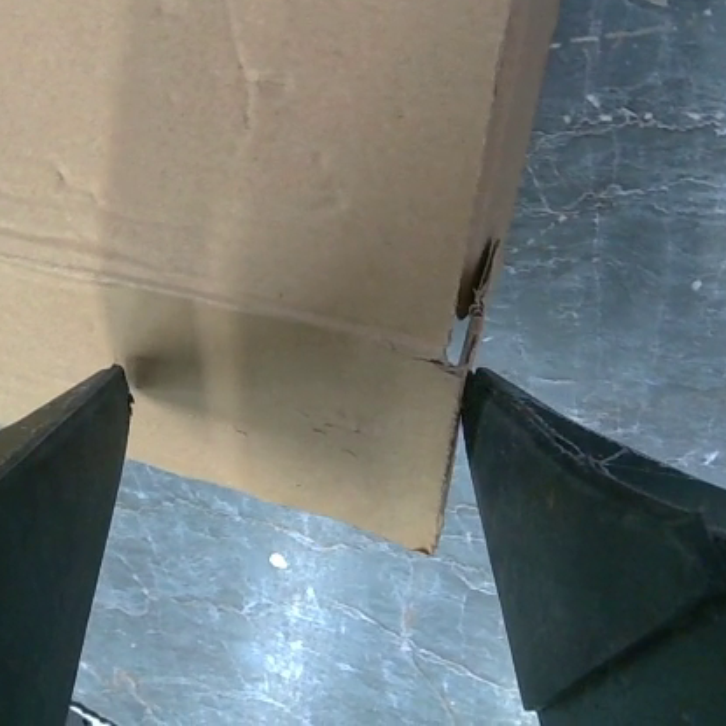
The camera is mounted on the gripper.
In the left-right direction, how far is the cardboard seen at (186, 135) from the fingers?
Roughly 1.9 cm to the left for the cardboard seen at (186, 135).

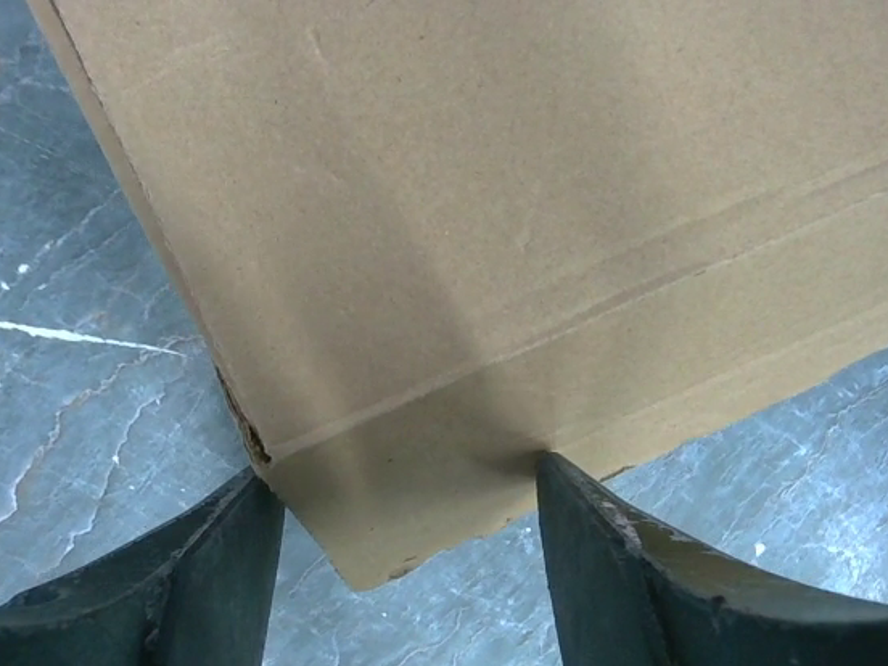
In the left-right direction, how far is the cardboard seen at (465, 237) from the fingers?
Roughly 1.2 cm to the right for the cardboard seen at (465, 237).

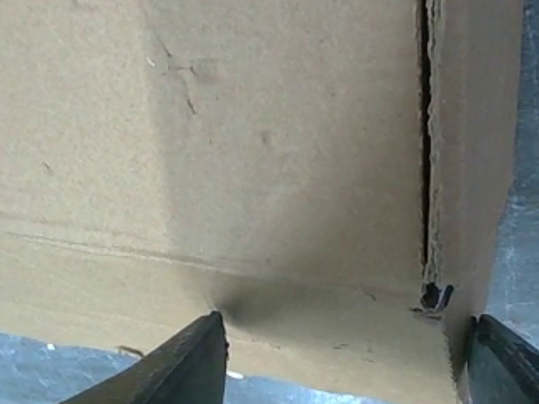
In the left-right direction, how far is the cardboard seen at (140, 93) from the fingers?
Roughly 3.8 cm to the left for the cardboard seen at (140, 93).

